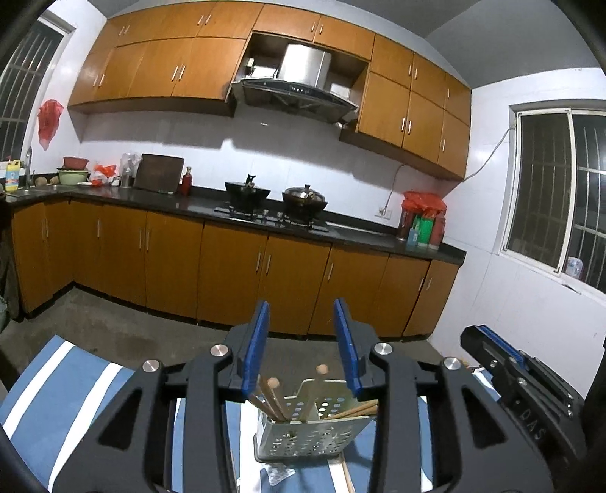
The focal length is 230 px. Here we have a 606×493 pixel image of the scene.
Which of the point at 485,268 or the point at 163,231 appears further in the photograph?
the point at 485,268

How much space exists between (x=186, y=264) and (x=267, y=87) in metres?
1.21

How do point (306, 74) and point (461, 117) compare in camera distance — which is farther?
point (461, 117)

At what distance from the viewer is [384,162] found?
1.90 metres

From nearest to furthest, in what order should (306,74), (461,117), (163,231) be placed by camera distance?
(163,231), (306,74), (461,117)

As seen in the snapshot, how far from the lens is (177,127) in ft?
5.07

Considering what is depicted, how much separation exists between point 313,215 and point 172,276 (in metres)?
1.02

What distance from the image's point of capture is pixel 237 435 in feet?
0.85

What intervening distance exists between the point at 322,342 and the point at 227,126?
1.80 metres

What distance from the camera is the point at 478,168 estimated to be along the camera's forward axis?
4.937 feet

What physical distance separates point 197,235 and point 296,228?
58.7cm

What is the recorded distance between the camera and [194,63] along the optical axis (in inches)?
43.97

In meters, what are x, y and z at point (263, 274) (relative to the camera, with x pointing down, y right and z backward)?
(0.168, -0.230, -1.375)

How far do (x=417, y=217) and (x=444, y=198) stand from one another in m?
0.41

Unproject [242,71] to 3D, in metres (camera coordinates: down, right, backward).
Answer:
(-1.299, -0.450, -1.348)

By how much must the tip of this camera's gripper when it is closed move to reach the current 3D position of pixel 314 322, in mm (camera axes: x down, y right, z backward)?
(483, 80, -1398)

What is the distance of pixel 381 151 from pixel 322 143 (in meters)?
0.50

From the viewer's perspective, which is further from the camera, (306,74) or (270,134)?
(270,134)

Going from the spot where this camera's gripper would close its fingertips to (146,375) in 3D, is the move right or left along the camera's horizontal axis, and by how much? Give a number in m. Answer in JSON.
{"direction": "left", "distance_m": 0.057}

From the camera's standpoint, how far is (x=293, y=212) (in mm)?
1577

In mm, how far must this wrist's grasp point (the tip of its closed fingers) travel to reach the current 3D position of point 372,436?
365

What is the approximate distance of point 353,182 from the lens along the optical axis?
190.5 cm

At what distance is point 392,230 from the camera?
6.746ft

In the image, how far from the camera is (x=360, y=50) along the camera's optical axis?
1265 mm

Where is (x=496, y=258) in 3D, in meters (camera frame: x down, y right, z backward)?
(0.088, 1.428, -1.276)

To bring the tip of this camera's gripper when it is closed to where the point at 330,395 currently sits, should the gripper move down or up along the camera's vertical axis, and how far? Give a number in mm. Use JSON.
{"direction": "down", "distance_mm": 159}

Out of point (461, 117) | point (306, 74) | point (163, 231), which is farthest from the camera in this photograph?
point (461, 117)
